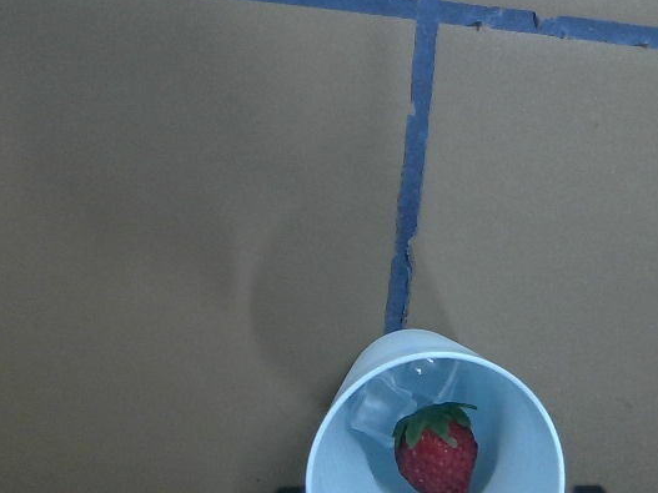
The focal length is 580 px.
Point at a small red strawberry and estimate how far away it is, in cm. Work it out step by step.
Pixel: (435, 439)
Opposite edges: (395, 447), (477, 447)
Span in pixels = 477 - 395 = 82 px
True span ≈ 3.4 cm
Distance from the camera = focal length × true span / span in pixels = 580 × 3.4 / 82 = 24.0 cm
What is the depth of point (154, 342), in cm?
25.2
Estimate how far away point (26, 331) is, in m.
0.25
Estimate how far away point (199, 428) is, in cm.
25.2
